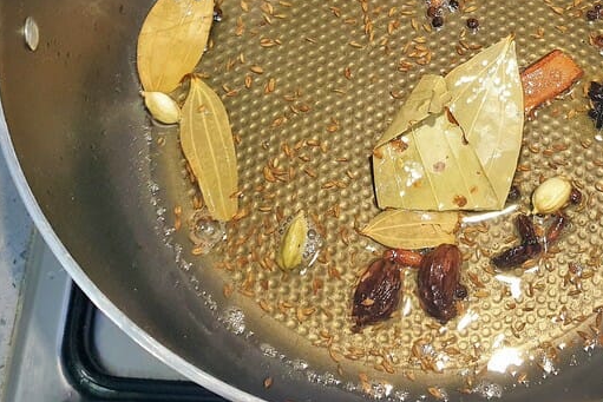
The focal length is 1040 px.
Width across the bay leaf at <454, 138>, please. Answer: roughly 4.8cm
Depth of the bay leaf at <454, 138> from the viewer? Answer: roughly 37.2cm
